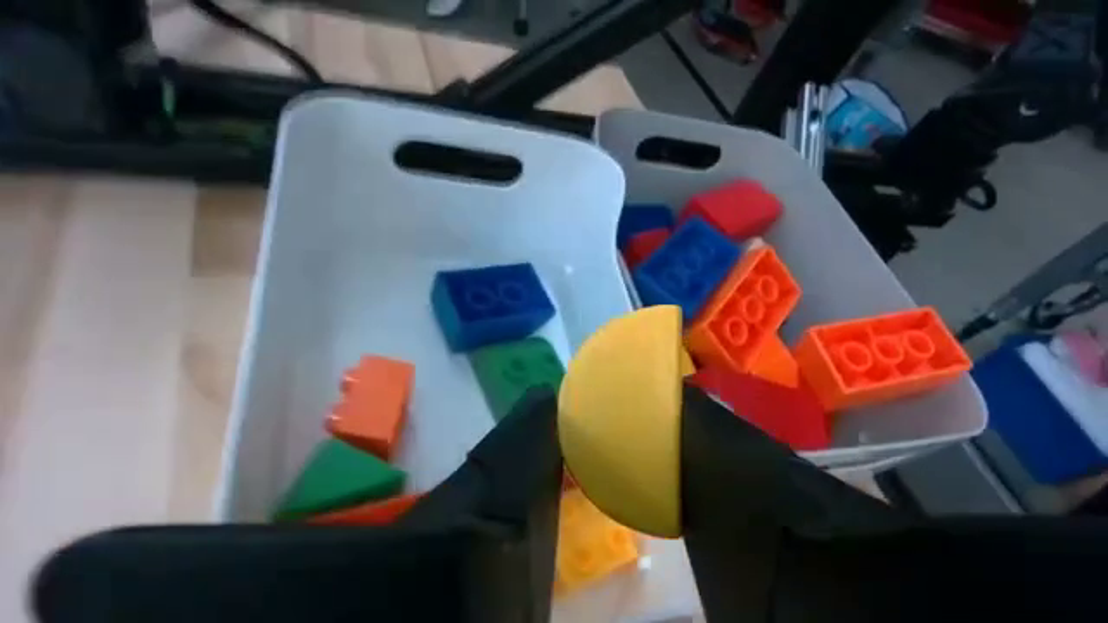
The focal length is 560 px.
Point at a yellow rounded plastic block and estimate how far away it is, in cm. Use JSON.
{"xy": [620, 383], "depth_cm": 9.2}
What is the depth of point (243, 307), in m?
0.23
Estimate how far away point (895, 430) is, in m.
0.25
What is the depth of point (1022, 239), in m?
2.75
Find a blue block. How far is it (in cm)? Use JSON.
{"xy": [490, 303], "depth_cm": 25.1}
